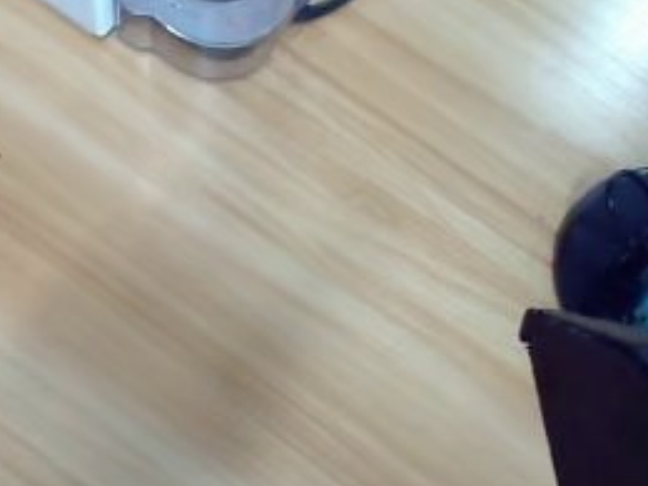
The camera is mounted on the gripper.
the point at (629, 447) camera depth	9.3 cm
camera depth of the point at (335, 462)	31.2 cm
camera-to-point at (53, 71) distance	34.6 cm
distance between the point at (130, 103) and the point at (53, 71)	3.8 cm
